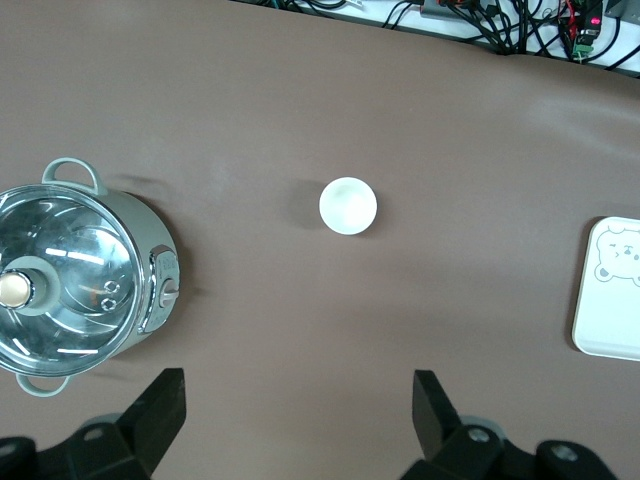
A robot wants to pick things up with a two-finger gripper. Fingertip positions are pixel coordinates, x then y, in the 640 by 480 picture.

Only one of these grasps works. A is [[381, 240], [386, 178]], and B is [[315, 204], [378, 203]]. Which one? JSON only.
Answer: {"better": "B", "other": "slips"}

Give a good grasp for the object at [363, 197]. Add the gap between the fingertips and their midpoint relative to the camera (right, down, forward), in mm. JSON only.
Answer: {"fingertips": [[330, 179], [363, 233]], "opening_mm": 90, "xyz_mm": [34, -54, 554]}

